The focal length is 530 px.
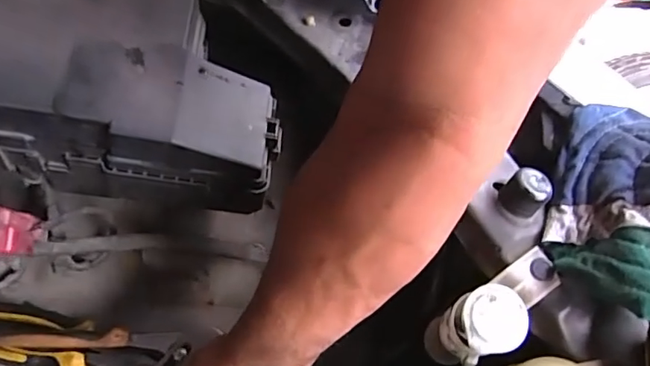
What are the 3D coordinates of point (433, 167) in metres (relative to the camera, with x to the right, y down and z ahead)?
(0.053, -0.007, 0.252)

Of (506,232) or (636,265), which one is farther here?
(506,232)

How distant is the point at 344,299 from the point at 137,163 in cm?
17.6

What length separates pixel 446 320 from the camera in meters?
0.34

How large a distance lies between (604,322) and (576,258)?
0.209 ft

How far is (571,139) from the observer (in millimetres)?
378

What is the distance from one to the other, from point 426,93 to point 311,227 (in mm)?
113

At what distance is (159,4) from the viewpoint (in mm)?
404

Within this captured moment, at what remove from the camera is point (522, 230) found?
1.182 feet

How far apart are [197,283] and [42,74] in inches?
9.55

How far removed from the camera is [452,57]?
22.5 centimetres

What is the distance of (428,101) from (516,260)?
0.17 m

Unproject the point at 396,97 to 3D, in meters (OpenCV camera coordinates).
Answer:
(0.035, -0.040, 0.255)

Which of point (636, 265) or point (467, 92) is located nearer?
point (467, 92)

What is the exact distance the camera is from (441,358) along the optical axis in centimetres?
39.3

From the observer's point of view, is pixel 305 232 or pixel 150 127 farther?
pixel 150 127

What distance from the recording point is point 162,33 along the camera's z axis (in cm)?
39.6

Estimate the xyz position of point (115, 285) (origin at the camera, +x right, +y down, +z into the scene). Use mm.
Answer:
(-205, 104, 545)

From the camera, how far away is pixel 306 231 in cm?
31.7

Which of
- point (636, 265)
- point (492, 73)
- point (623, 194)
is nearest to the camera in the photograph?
point (492, 73)

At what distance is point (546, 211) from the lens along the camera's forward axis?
366mm

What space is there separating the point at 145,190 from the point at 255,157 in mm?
174

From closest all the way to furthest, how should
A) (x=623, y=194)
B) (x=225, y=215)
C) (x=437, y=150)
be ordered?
(x=437, y=150), (x=623, y=194), (x=225, y=215)
